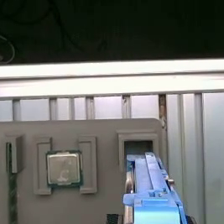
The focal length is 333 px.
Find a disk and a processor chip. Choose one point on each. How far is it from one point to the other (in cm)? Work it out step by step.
Disk: pixel (155, 214), depth ≈ 12.8 cm
Processor chip: pixel (65, 169), depth ≈ 34.1 cm
Offset in the image plane ≈ 8.5 cm
Depth offset = 34.1 - 12.8 = 21.3 cm
Straight-line distance = sqrt(offset in the image plane^2 + depth offset^2) = sqrt(8.5^2 + 21.3^2) = 22.9 cm
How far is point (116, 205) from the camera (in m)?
0.355
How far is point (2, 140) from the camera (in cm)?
33.0
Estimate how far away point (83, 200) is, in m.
0.354
